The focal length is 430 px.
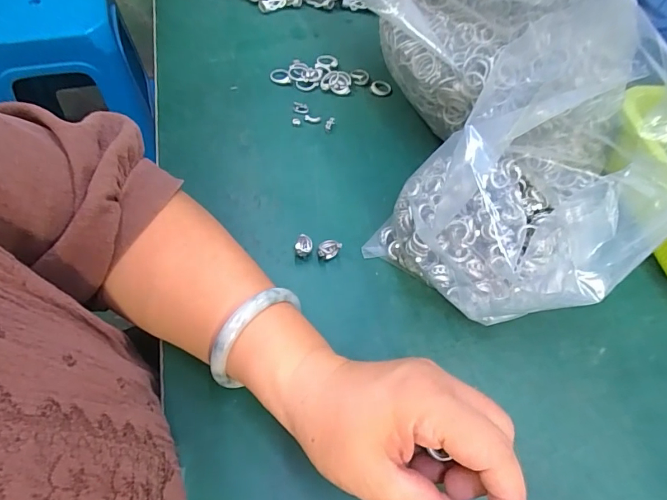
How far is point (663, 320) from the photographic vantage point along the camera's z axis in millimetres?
354

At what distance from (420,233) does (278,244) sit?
114mm

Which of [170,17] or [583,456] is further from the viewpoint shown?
[170,17]

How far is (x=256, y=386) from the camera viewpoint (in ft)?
0.758

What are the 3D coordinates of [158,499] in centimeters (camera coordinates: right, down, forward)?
(-8.5, 12.2, 21.0)

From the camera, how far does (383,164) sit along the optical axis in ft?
1.353

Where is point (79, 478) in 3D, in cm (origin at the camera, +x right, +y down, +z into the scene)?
(-9.8, 8.8, 16.6)

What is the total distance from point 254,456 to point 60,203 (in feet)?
0.608

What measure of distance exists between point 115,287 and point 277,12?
0.421m

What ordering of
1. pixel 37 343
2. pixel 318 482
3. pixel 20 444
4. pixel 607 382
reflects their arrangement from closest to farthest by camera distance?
pixel 20 444 → pixel 37 343 → pixel 318 482 → pixel 607 382

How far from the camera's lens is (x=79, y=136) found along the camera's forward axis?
0.818ft

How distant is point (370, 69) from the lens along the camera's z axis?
51.5cm

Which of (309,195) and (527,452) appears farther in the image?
(309,195)

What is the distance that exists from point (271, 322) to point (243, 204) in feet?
0.515

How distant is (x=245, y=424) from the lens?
0.275 meters

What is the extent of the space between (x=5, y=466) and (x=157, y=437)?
0.280ft

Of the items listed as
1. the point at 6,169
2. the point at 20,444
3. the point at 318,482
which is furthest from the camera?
the point at 318,482

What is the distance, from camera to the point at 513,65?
32.3 centimetres

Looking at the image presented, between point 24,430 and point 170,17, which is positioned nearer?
point 24,430

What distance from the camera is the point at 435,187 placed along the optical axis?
1.080ft

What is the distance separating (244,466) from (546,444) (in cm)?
19.8

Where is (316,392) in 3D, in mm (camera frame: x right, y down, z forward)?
(-8, 70, 210)

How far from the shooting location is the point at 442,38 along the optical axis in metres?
0.343
